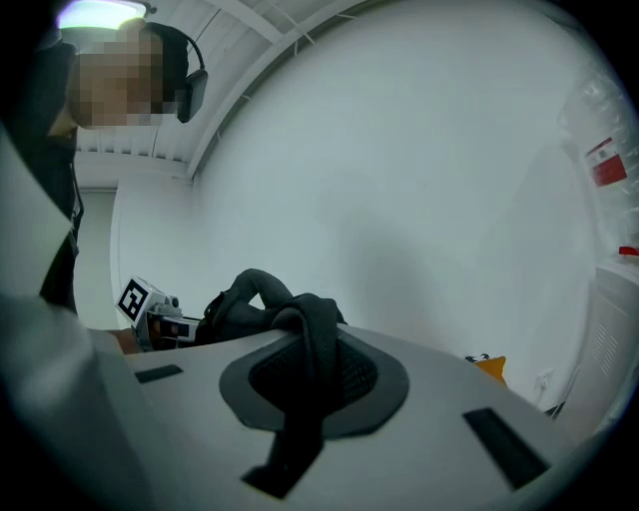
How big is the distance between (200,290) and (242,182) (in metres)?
1.196

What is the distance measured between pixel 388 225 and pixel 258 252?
26.35 inches

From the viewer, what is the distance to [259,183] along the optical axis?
0.775m

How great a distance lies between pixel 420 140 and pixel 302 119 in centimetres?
56.2

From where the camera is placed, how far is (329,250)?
0.578 metres

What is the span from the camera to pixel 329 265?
58.3cm

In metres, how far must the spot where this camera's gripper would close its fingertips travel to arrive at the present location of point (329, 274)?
0.482

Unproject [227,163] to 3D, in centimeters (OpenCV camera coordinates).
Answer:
(-74.1, -70.7, 97.5)

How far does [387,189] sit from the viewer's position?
1.465 ft

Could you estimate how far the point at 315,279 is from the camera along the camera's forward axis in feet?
2.045

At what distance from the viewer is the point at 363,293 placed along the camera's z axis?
51.5 centimetres

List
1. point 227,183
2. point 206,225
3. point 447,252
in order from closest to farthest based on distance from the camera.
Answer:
point 447,252
point 227,183
point 206,225

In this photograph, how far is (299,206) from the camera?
0.641 metres

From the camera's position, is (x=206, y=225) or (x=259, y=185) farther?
(x=206, y=225)

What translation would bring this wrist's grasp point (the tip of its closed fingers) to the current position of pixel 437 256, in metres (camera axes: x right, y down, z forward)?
(0.352, -0.040, 0.275)

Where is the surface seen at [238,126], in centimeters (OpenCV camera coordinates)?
(-66.8, -102.0, 91.0)

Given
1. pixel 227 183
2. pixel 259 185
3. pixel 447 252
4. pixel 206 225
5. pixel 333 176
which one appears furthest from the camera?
pixel 206 225

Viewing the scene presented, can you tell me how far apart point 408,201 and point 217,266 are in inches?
53.36

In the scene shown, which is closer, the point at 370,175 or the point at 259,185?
the point at 370,175

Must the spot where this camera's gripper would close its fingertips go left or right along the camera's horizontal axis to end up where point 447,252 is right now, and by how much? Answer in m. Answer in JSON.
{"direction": "right", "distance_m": 0.376}

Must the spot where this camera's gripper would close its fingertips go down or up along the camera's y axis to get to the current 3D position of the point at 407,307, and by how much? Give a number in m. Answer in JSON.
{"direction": "down", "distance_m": 0.126}

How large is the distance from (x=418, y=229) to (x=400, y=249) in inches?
3.24

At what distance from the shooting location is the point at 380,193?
460 millimetres

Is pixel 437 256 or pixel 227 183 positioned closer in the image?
pixel 437 256

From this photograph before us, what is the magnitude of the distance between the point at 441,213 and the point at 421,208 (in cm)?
6.1

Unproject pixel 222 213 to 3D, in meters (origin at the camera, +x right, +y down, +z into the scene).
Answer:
(-0.755, -0.303, 1.013)

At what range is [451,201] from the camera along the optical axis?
346 mm
